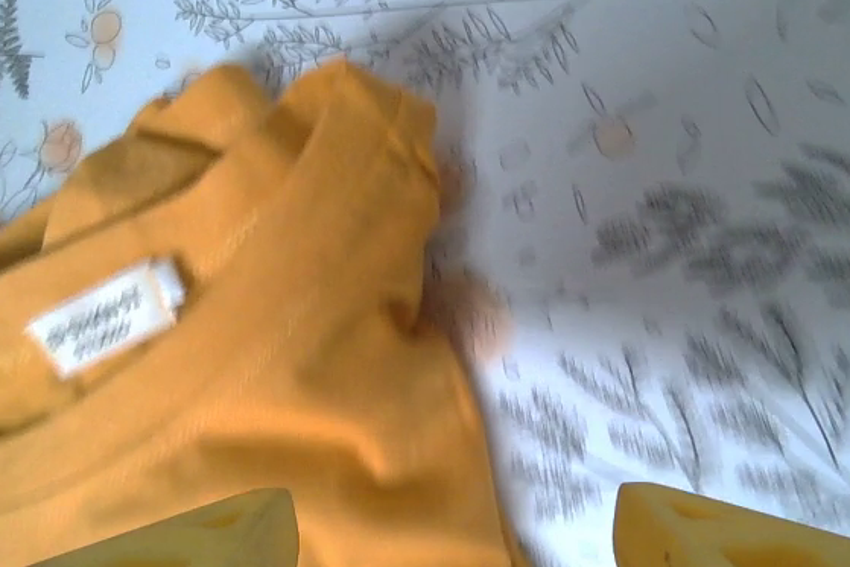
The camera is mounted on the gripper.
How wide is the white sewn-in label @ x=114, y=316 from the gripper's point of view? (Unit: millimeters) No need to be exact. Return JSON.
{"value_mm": 17}
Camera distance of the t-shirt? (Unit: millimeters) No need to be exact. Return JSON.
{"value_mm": 141}
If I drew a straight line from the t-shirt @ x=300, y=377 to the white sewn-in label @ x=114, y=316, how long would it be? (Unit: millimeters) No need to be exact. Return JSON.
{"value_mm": 51}
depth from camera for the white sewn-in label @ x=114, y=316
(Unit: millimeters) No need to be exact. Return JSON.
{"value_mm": 148}
